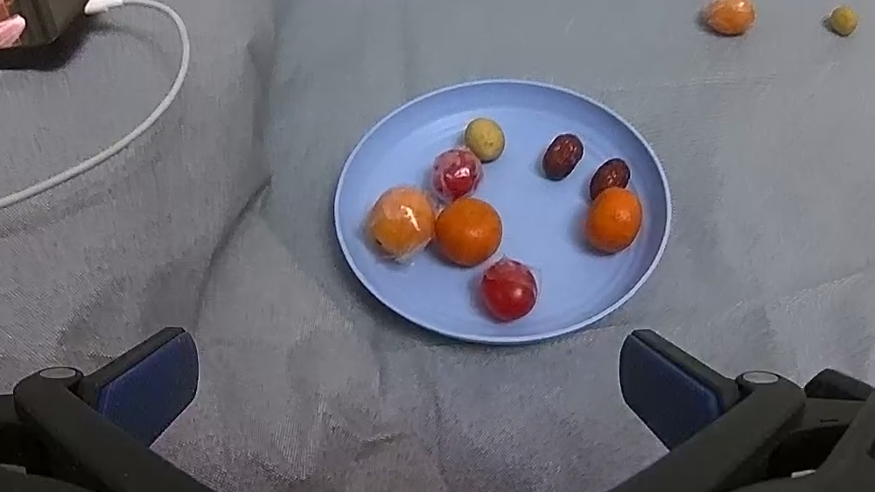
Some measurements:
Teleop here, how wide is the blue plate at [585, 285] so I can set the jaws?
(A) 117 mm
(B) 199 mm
B

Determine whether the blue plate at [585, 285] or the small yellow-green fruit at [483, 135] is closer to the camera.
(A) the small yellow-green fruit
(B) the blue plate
B

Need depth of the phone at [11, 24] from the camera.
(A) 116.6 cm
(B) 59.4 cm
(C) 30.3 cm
C

